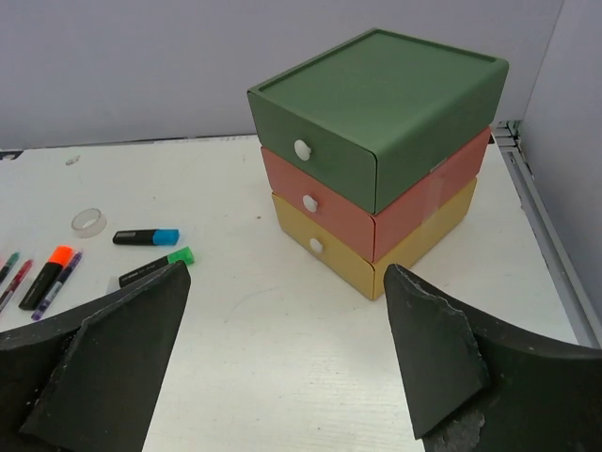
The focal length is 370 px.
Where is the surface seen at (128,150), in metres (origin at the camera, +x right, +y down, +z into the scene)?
(-0.362, -0.170, 0.766)

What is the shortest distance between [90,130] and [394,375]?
81.5cm

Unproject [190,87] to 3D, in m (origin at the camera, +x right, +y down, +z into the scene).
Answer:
(-0.217, -0.282, 0.716)

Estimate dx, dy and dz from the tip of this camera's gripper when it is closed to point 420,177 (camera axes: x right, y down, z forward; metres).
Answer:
(0.122, -0.069, 0.207)

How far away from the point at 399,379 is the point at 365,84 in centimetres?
30.5

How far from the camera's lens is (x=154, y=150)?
0.753 m

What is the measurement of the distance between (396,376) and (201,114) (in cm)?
62.3

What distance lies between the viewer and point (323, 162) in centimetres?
35.6

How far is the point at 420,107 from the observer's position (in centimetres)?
32.6

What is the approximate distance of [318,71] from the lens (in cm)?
40.6

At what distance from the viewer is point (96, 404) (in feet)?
0.276

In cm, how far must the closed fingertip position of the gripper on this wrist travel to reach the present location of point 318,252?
32.7

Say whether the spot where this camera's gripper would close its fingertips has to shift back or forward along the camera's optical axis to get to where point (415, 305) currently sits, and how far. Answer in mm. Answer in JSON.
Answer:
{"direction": "back", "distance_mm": 35}

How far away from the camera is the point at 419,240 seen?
44.5cm

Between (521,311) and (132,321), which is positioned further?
(521,311)

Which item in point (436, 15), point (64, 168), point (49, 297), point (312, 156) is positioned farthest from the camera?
point (64, 168)

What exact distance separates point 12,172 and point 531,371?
0.967 metres

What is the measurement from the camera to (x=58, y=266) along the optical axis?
0.544m

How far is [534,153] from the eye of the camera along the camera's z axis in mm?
617

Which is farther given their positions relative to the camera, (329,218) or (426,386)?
(329,218)

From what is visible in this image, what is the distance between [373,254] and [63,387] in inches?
13.05

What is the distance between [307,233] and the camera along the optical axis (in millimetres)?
483

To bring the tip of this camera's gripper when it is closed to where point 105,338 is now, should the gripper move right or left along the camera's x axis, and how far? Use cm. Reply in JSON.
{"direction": "left", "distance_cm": 4.1}

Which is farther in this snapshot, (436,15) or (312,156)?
(436,15)

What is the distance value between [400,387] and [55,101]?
860 millimetres

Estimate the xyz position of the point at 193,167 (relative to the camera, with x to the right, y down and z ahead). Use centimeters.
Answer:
(-20.4, -12.1, 69.3)

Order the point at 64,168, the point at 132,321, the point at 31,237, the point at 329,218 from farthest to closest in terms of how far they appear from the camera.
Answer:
the point at 64,168, the point at 31,237, the point at 329,218, the point at 132,321
